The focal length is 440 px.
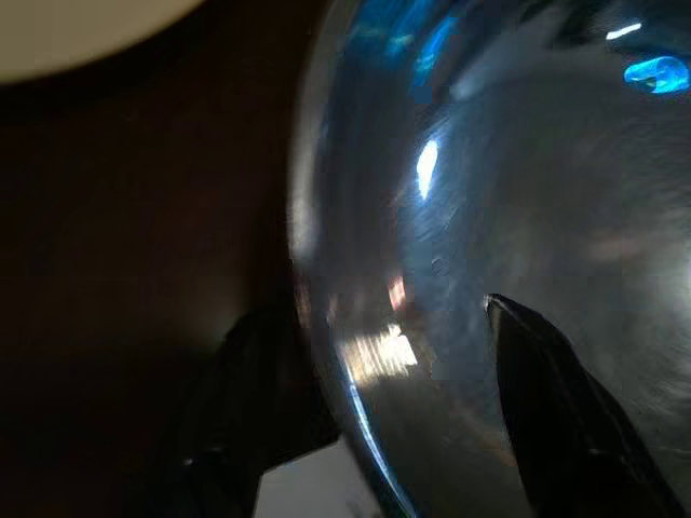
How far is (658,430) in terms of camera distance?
0.401ft

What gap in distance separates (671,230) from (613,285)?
25 mm

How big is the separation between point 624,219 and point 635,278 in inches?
0.73

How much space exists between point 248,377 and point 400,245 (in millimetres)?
59

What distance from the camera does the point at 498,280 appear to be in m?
0.131

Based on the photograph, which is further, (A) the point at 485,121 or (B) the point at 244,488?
(A) the point at 485,121

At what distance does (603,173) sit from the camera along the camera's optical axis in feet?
0.444

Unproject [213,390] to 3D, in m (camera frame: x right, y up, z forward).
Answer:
(-0.024, -0.023, 0.077)

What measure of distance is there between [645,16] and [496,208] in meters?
0.073

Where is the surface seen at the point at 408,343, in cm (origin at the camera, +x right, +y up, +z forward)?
(1.6, -2.3, 12.0)

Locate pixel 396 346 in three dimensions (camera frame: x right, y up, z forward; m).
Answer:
(0.013, -0.023, 0.118)

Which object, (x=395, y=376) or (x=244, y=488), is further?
(x=395, y=376)

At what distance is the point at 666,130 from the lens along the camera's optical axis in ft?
0.447

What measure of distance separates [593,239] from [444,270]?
49mm

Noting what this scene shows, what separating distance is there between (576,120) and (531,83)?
0.018 metres

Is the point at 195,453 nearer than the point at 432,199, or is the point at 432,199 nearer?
the point at 195,453

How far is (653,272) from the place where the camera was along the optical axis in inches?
5.27

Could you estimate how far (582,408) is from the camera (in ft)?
0.235

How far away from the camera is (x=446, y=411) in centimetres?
11.9

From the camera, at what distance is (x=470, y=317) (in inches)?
4.98

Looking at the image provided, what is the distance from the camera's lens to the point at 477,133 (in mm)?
129
